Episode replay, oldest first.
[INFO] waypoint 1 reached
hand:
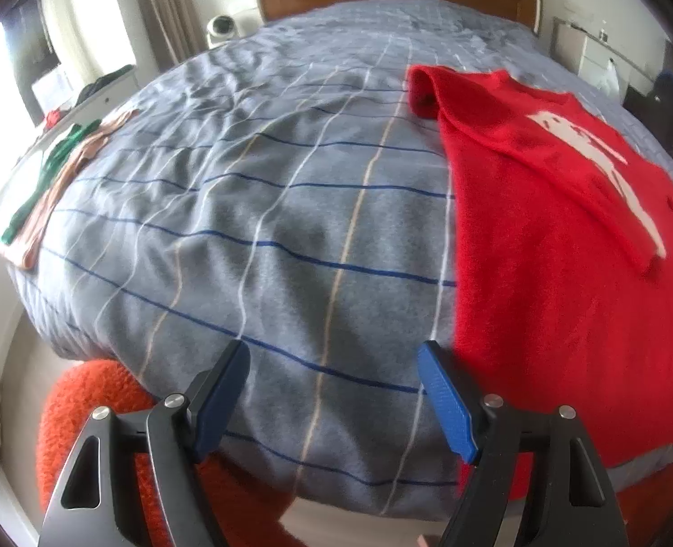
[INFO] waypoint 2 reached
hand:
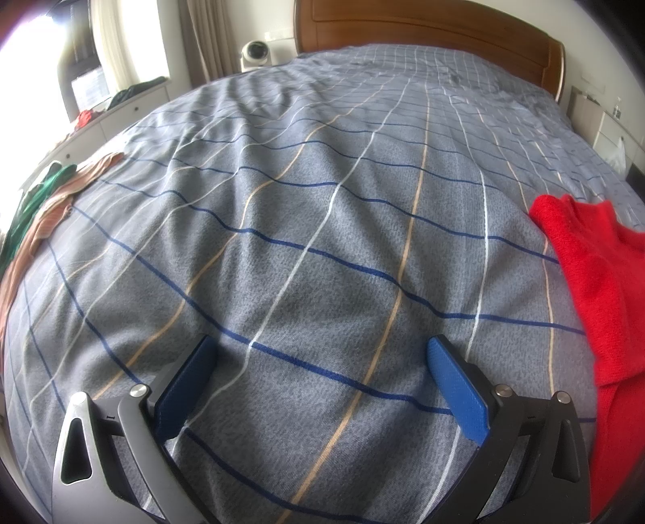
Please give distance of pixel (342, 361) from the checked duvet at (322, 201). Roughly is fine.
around 10 cm

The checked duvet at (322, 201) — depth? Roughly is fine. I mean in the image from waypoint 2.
around 15 cm

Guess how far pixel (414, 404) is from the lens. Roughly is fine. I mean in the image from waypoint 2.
around 8 cm

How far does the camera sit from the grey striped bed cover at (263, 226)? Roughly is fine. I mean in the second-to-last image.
around 15 cm

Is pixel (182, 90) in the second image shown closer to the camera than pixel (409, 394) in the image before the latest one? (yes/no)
no

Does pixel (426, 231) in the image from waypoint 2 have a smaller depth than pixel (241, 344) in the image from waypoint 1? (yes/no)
no

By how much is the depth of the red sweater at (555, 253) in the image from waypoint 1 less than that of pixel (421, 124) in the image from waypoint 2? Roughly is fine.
12 cm

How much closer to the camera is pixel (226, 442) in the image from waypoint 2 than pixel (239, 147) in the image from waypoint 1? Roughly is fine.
13 cm

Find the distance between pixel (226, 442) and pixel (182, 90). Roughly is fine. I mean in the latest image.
around 224 cm

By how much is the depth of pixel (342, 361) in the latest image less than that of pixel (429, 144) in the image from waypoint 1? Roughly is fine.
10 cm

